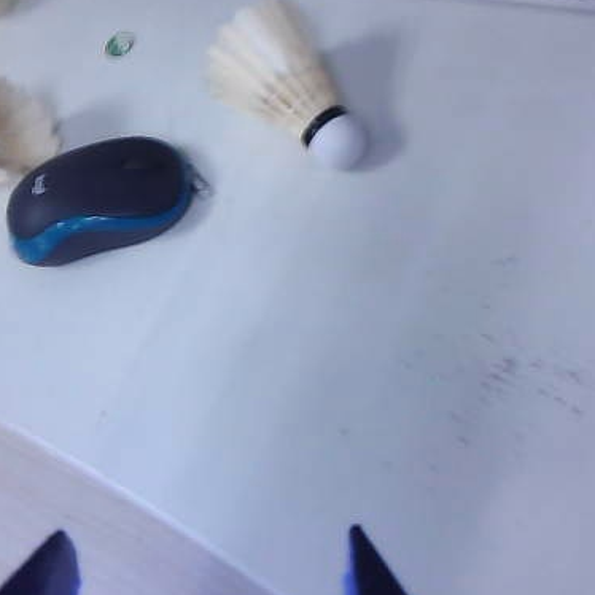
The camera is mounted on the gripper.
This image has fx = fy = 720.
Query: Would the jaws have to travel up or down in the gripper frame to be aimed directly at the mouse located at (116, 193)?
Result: Move the gripper down.
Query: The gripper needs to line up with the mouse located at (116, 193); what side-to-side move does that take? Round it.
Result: About 8 centimeters to the left, I think.
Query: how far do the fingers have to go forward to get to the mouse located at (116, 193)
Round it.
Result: Around 25 centimeters forward.
